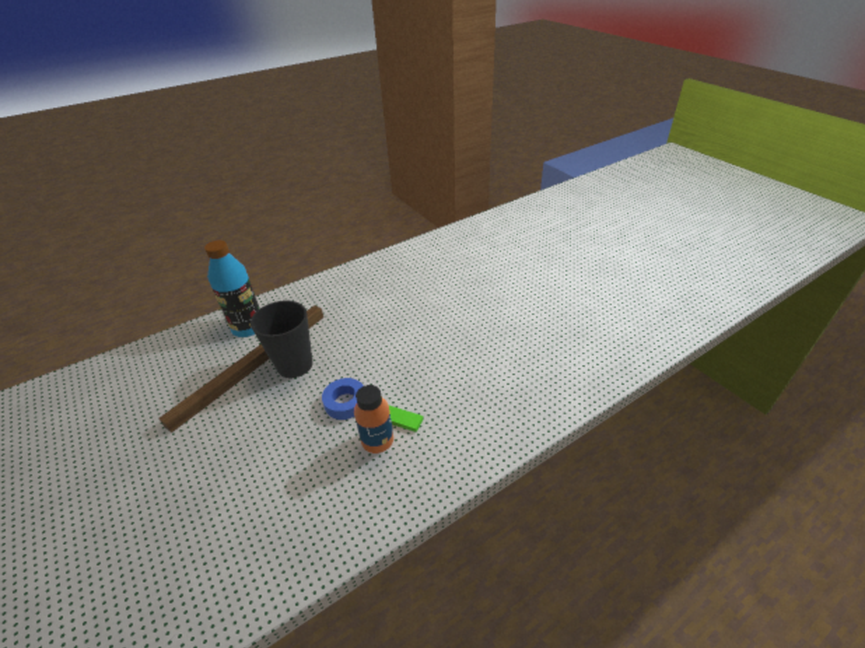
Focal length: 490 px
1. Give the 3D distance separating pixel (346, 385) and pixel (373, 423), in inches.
4.8 inches.
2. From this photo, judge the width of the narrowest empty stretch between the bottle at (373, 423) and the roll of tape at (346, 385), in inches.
1.2 inches.
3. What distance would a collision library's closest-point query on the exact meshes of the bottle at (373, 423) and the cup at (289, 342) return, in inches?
5.5 inches.
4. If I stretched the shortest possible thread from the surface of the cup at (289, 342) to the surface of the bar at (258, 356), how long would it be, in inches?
0.6 inches.
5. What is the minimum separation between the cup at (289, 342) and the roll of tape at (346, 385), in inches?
2.3 inches.
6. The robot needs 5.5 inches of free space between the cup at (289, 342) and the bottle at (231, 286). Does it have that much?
No.
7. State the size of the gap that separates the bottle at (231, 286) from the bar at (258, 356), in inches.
1.8 inches.
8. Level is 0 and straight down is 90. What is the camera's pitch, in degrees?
41°.
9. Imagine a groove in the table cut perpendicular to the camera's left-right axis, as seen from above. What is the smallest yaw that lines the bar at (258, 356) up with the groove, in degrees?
38°.
